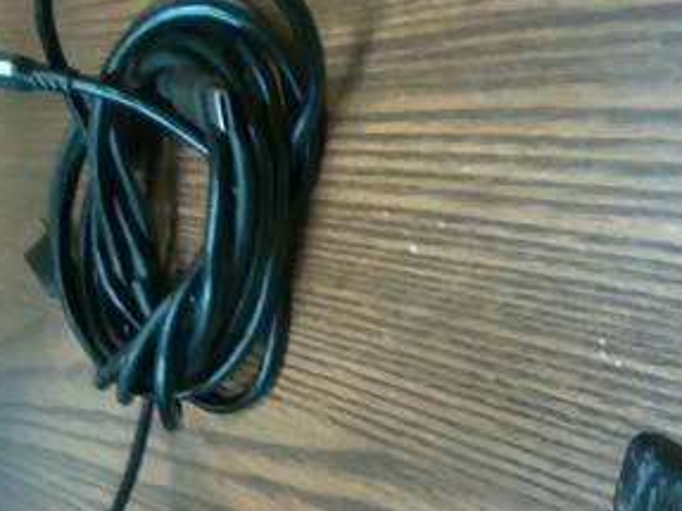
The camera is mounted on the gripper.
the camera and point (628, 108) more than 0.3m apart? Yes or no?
No
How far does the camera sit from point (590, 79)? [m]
0.135
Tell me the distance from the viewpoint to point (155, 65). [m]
0.189
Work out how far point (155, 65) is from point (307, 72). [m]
0.044
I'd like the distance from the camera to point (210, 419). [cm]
22.3
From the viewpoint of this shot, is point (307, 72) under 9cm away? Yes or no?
No
